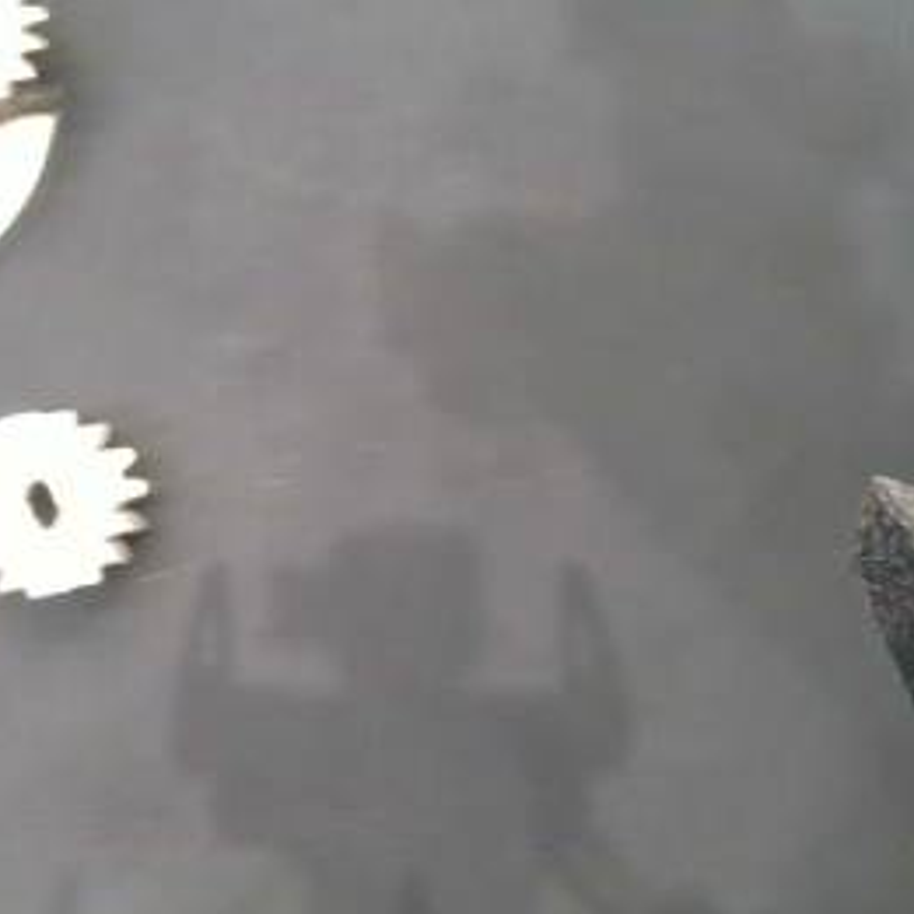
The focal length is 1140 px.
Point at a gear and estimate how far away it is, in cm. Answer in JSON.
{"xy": [57, 481], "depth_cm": 32.6}
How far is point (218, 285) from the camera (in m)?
0.334
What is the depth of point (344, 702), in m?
0.337
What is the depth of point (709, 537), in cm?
32.8
